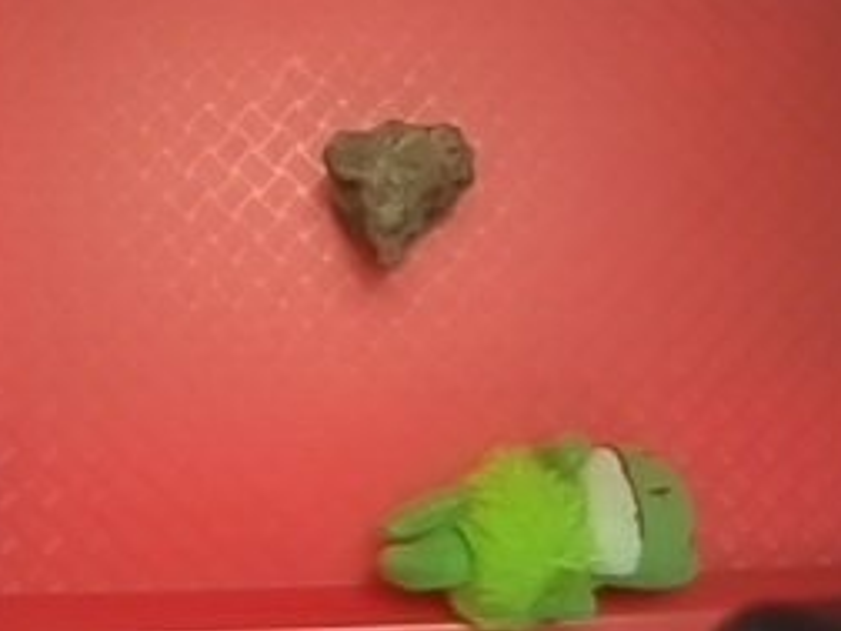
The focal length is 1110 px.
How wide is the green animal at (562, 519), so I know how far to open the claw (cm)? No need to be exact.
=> 4 cm
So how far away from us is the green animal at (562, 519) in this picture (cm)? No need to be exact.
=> 26 cm
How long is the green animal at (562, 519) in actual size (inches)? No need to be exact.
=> 3 in
